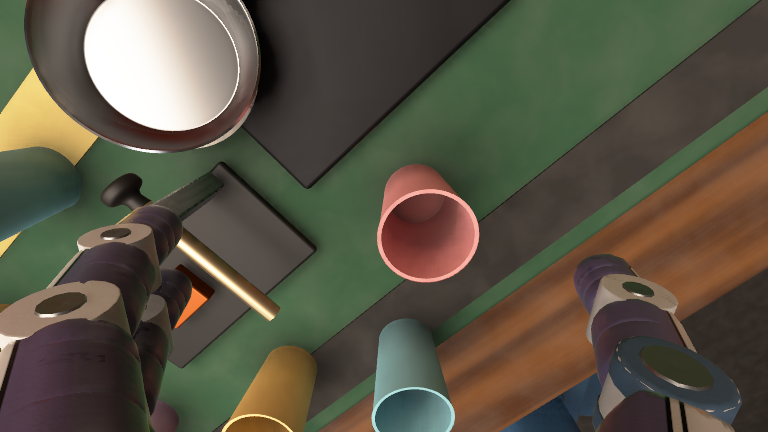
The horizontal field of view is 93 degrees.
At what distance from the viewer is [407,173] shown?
25.6cm

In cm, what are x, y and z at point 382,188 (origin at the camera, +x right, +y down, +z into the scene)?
(-0.1, -2.2, 28.9)

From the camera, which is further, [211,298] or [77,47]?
[211,298]

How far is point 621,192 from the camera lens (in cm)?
29.0

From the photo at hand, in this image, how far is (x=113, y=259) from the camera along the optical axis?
83mm

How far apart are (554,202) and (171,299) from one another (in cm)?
27.1

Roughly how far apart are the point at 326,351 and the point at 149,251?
27.1cm

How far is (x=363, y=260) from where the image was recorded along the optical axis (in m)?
0.311

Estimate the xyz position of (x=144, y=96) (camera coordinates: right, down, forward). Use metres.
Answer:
(-0.147, -0.074, 0.227)

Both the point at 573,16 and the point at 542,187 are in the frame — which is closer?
the point at 573,16

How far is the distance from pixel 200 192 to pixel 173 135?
3.9cm

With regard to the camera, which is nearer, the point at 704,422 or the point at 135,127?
the point at 704,422

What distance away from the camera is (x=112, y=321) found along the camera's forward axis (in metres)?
0.067

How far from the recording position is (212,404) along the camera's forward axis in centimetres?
36.7

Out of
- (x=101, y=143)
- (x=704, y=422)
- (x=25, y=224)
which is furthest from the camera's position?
(x=101, y=143)

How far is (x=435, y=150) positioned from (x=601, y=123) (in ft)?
0.405

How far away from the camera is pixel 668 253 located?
0.328 m

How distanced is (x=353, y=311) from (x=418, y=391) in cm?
8.7

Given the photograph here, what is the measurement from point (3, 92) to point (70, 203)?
0.282 ft

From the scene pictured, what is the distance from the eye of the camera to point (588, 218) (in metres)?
0.300

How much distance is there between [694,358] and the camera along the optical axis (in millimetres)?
76

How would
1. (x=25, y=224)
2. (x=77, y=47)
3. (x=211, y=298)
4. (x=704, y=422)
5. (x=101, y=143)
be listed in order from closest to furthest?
(x=704, y=422), (x=77, y=47), (x=25, y=224), (x=101, y=143), (x=211, y=298)

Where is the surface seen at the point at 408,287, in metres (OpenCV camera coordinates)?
(0.021, 0.062, 0.319)
